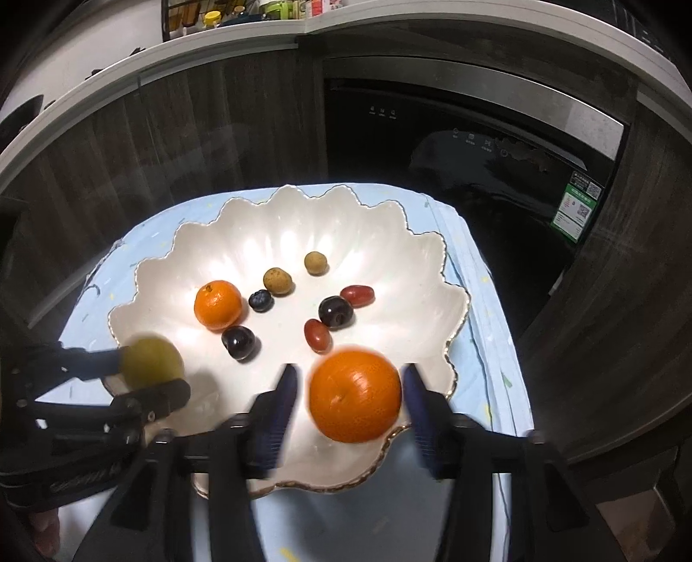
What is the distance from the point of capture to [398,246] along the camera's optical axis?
0.757 ft

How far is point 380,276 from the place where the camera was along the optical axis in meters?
0.242

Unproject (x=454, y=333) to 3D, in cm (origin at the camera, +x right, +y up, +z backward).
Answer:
(6.4, -2.2, -15.1)

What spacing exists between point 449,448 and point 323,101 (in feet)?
2.271

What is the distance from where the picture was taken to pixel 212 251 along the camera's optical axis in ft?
0.856

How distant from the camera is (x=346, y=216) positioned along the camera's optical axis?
26.3 centimetres

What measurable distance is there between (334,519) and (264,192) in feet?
1.479

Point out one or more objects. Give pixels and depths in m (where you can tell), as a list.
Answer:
- green-and-white label (577, 206)
- dark appliance door (453, 143): 0.337 m

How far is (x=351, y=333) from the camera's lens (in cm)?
22.1

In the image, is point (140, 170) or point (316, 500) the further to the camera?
point (140, 170)

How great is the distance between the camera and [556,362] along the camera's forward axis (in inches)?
13.59

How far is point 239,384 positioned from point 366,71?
542 millimetres

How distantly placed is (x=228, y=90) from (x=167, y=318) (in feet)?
1.662

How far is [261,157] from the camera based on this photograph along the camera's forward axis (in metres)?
0.563

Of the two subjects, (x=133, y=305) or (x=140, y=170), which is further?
(x=140, y=170)

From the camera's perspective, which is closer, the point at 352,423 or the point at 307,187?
the point at 352,423

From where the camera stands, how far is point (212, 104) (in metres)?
0.400

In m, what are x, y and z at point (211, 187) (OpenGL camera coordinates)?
(-0.326, 0.262, -0.534)
